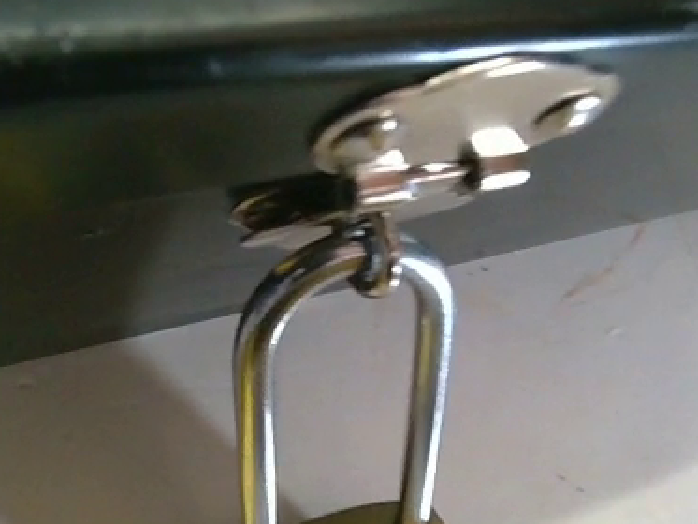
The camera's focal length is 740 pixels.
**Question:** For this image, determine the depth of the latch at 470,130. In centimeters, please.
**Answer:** Close to 5.2 cm.

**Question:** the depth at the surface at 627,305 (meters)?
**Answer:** About 0.150 m from the camera.

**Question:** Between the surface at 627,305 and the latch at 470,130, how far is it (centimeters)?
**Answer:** They're about 11.1 cm apart.

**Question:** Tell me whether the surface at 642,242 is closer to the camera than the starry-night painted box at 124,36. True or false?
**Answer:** false

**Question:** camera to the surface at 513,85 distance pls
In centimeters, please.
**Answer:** Depth: 4.9 cm.

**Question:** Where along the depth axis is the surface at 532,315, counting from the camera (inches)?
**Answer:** Around 5.6 in.

